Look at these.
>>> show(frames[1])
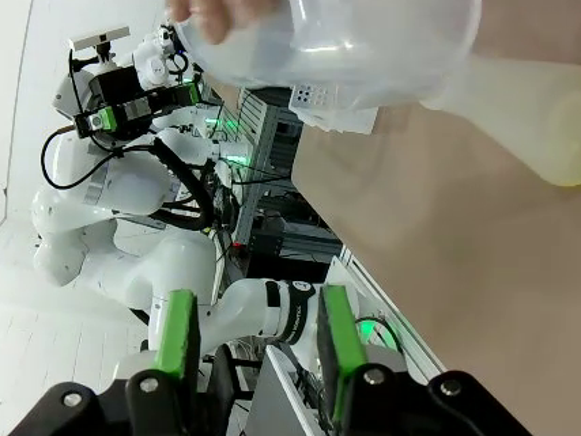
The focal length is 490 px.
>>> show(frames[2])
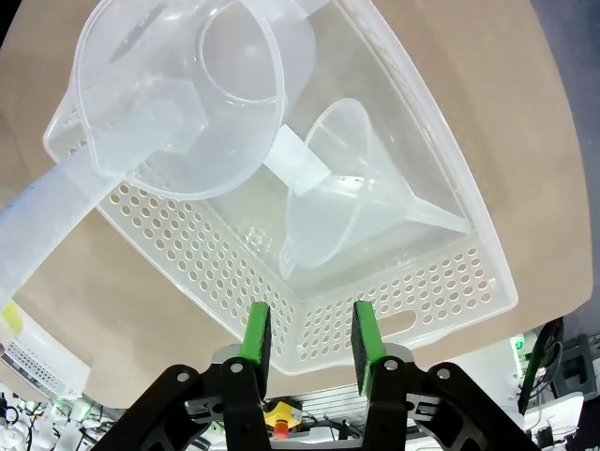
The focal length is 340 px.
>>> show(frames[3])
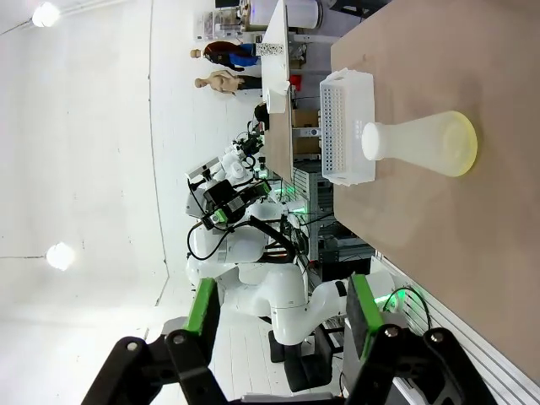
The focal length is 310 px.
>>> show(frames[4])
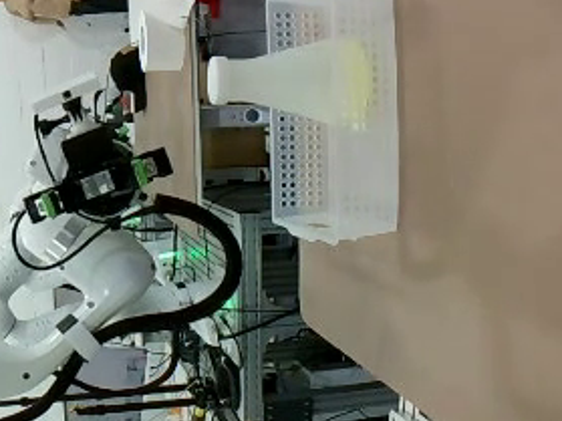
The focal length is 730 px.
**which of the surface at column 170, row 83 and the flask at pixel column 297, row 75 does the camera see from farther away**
The surface at column 170, row 83

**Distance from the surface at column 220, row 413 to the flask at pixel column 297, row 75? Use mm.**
Approximately 1465 mm

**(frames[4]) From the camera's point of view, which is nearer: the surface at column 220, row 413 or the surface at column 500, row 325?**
The surface at column 500, row 325

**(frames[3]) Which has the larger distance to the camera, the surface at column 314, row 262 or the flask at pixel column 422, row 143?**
The surface at column 314, row 262

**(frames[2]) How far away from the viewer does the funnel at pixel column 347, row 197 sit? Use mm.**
Approximately 267 mm

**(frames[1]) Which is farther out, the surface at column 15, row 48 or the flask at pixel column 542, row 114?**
The surface at column 15, row 48

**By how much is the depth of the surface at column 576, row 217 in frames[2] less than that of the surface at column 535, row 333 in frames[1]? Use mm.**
161 mm

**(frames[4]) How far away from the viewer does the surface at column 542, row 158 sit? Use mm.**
Approximately 536 mm

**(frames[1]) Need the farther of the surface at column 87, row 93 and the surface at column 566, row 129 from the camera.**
The surface at column 87, row 93

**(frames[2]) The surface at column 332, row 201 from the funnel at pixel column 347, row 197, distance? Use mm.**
Approximately 13 mm

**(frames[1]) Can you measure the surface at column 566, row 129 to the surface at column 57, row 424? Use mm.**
Approximately 363 mm

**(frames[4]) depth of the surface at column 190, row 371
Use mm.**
Approximately 2236 mm

